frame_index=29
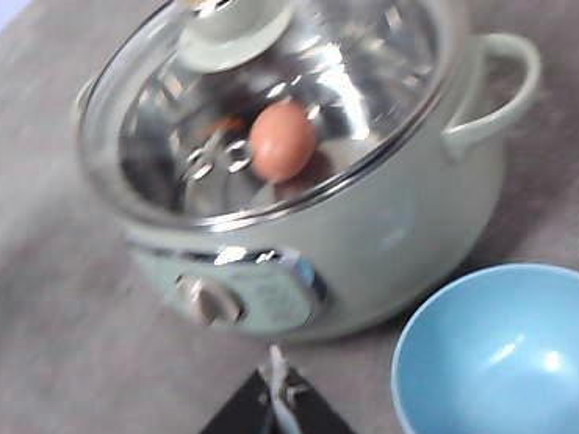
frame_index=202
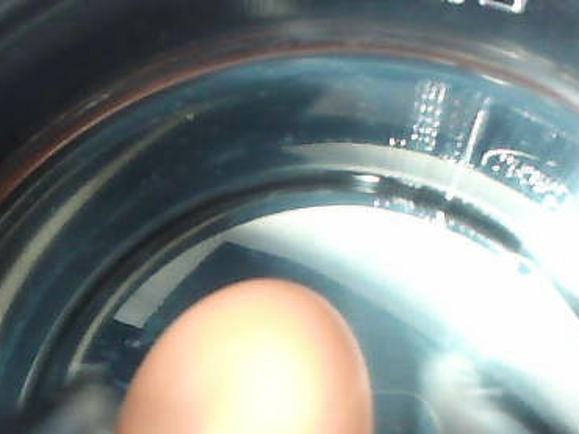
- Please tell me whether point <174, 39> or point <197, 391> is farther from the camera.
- Point <174, 39> is more distant.
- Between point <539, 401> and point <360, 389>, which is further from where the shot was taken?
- Point <539, 401> is more distant.
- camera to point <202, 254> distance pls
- Looks like 167mm.
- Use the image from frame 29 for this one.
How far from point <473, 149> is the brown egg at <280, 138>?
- My estimate is 128mm.
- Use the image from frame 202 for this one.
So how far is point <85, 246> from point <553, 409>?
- Somewhere around 107mm.
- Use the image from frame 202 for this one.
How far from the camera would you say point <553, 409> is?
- 154mm.
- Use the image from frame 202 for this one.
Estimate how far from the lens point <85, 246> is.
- It's about 150mm away.
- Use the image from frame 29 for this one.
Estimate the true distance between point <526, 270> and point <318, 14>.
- I get 222mm.
